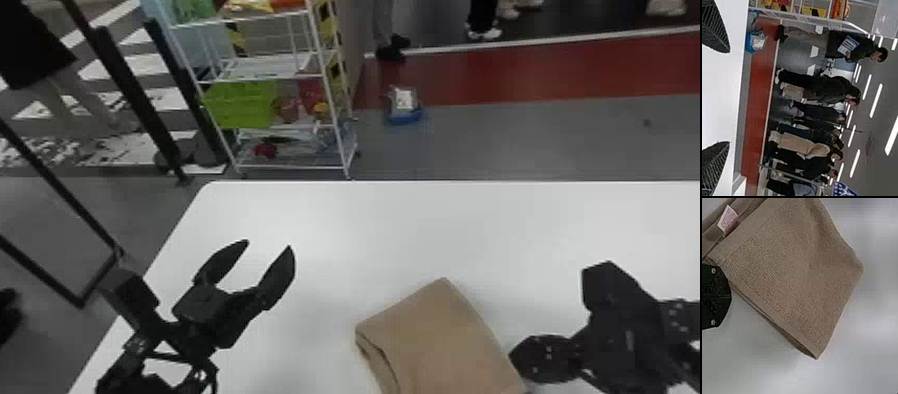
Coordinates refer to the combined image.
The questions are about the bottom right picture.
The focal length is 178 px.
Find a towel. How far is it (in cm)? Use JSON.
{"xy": [798, 267], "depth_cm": 25.9}
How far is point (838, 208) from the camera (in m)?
0.343
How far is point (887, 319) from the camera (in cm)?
47.2
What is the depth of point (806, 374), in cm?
29.0
